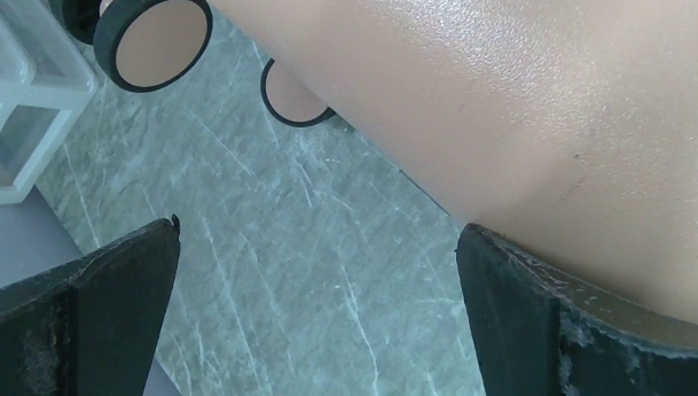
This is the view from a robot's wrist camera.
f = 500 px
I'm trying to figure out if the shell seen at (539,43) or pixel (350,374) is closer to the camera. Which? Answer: The shell seen at (539,43)
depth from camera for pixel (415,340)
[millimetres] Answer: About 364 mm
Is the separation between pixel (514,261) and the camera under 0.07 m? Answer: No
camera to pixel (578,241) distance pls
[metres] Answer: About 0.121 m
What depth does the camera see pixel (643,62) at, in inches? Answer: About 4.1 in
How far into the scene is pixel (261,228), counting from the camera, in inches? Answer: About 15.8 in
